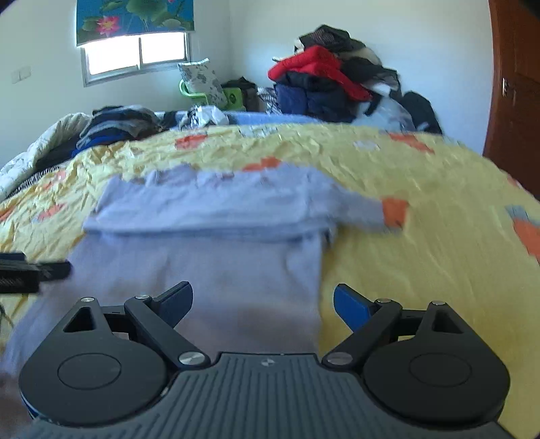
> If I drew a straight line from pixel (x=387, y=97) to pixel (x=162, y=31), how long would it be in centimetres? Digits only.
204
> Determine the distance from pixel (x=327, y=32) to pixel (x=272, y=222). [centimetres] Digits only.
170
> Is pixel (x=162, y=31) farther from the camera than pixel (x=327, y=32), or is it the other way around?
pixel (x=162, y=31)
